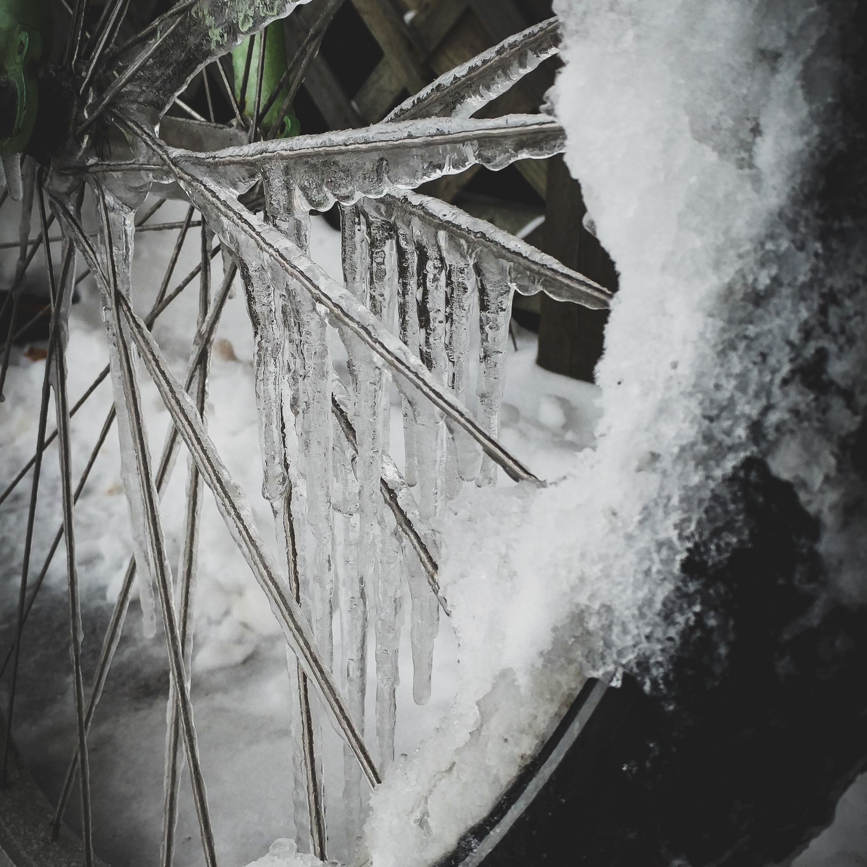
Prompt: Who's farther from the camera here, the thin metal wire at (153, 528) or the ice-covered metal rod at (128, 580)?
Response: The ice-covered metal rod

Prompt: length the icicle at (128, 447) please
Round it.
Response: About 18 cm

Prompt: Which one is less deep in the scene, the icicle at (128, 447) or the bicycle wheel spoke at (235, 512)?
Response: The bicycle wheel spoke

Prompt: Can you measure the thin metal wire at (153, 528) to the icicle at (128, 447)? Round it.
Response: About 7 cm

